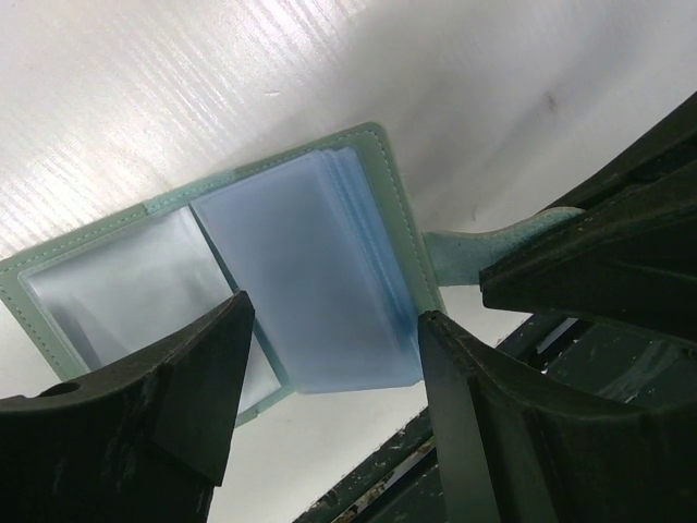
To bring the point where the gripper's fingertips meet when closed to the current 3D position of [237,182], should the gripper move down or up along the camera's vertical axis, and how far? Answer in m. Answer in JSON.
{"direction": "up", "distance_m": 0.048}

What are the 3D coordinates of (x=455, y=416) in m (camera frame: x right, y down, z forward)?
(0.024, 0.035, 0.100)

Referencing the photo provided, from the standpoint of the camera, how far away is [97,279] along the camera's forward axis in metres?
0.16

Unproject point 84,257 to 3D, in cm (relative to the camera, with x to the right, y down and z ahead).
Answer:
(-9.7, -0.3, 15.4)

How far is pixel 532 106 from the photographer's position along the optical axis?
19.4 centimetres

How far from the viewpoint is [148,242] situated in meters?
0.16

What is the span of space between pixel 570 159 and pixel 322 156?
139 millimetres

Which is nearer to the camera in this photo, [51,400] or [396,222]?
[51,400]

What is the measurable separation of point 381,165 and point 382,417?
0.467ft

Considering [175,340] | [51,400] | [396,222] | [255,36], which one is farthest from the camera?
[255,36]

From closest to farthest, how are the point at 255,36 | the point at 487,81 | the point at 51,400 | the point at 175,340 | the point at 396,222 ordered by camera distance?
the point at 51,400 < the point at 175,340 < the point at 396,222 < the point at 255,36 < the point at 487,81

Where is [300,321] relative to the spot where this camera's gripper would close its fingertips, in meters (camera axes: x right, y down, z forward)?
(-0.013, 0.002, 0.013)

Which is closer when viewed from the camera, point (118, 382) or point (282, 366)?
point (118, 382)

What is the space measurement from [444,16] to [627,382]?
234 millimetres

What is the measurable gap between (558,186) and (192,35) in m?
0.17

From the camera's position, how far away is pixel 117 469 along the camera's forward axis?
0.222 feet

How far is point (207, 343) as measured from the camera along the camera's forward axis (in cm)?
11.1

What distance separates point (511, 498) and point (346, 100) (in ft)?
0.49

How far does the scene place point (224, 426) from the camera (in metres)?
0.12

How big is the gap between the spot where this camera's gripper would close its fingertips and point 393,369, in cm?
3.1

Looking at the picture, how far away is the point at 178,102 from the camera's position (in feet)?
0.52

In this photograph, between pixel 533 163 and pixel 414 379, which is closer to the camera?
pixel 414 379

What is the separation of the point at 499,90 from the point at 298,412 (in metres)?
0.17

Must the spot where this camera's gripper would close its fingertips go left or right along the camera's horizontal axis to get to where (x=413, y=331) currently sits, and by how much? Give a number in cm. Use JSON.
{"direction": "right", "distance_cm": 2.8}

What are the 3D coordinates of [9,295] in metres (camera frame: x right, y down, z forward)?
(-0.128, 0.011, 0.158)

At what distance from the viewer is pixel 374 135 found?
0.13 metres

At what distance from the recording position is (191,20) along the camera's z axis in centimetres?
15.1
